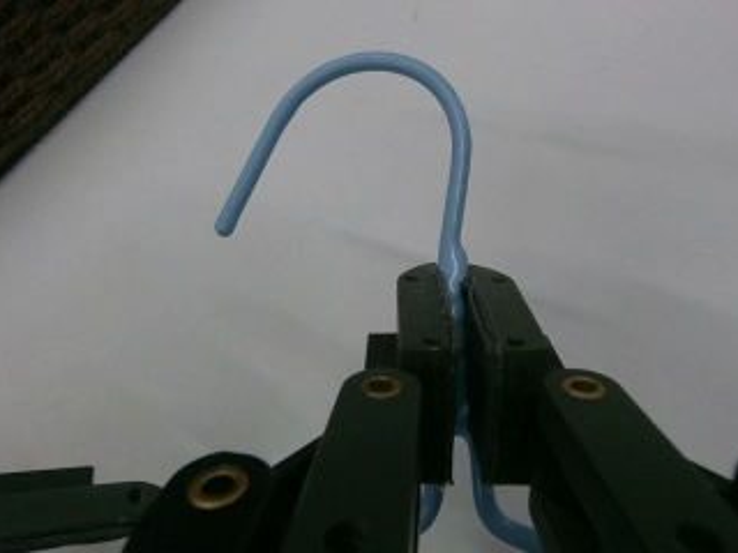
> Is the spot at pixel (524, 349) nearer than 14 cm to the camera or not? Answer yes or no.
Yes
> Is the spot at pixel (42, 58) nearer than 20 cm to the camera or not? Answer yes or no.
No
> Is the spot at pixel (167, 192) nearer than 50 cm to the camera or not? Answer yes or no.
Yes
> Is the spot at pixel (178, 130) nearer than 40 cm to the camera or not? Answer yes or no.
Yes
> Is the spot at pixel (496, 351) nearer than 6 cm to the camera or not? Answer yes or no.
No
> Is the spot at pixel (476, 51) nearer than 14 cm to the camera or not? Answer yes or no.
No
